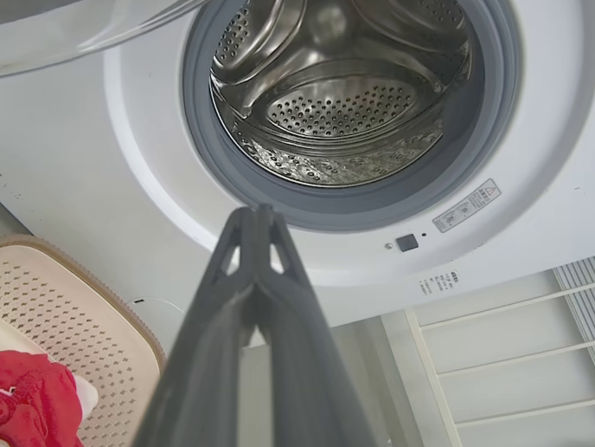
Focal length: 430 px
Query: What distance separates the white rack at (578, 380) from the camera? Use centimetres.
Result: About 167.4 centimetres
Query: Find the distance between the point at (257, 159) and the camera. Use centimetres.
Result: About 54.9 centimetres
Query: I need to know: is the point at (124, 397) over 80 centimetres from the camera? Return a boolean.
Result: False
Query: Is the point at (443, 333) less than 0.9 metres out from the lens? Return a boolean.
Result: False
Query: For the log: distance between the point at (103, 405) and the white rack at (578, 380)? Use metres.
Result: About 1.747 metres
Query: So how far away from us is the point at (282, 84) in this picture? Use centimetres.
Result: About 82.2 centimetres
